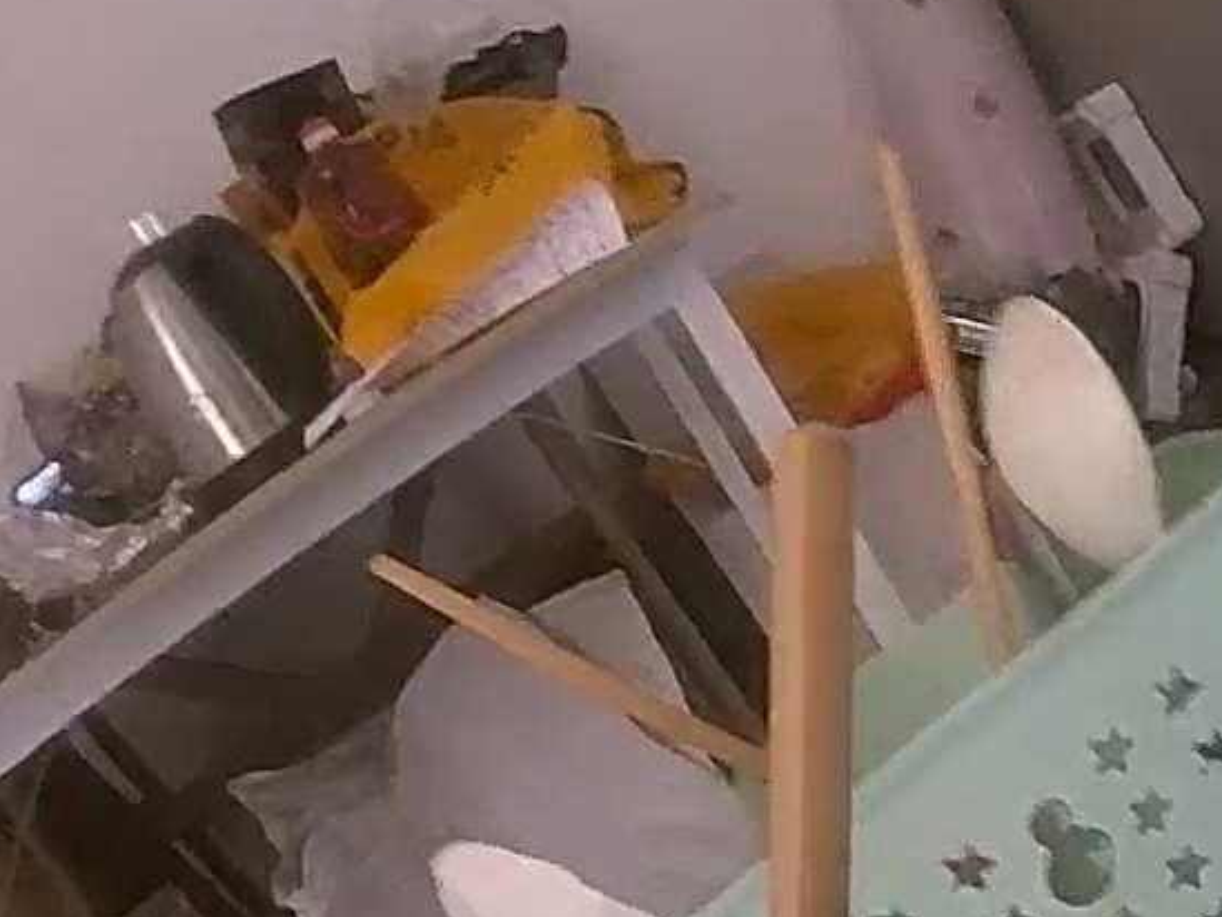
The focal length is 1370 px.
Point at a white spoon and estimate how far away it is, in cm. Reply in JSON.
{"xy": [1073, 452], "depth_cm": 26.5}
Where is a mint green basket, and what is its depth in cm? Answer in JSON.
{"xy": [1185, 842], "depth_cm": 26.9}
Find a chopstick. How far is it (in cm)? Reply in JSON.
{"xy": [806, 842], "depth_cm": 11.3}
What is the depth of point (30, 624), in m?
0.87
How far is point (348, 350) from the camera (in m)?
0.90
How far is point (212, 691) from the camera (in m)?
1.82
